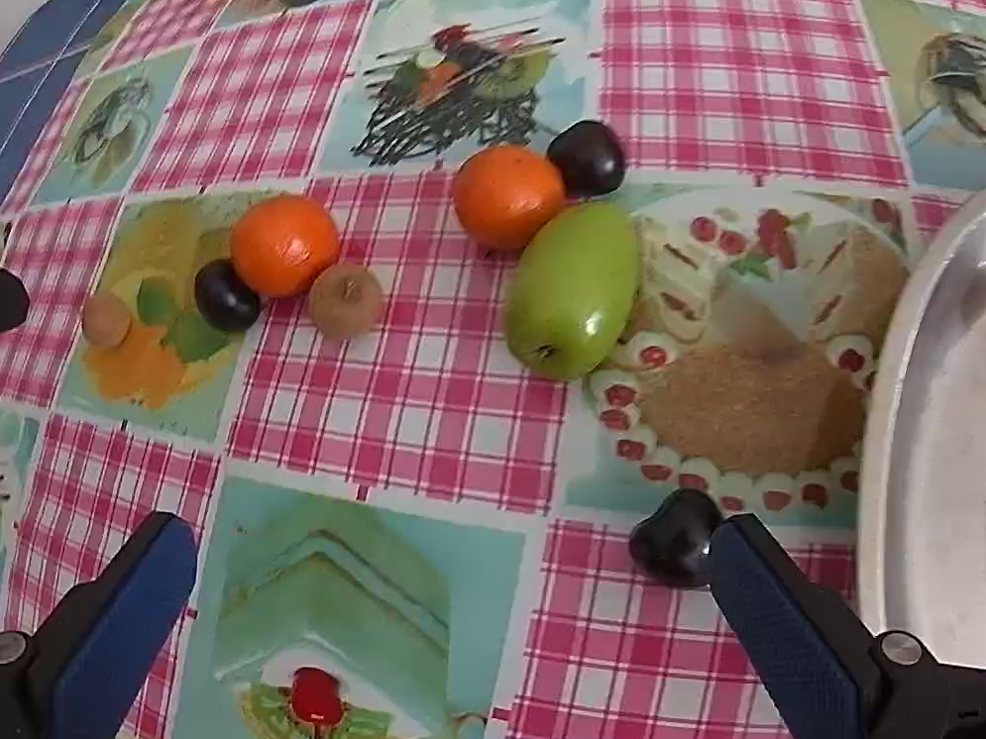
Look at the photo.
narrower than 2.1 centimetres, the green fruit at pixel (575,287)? no
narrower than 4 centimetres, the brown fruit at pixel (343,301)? yes
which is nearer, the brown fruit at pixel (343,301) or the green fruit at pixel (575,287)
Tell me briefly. The green fruit is closer.
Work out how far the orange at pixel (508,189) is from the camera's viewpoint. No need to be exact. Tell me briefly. 18 centimetres.
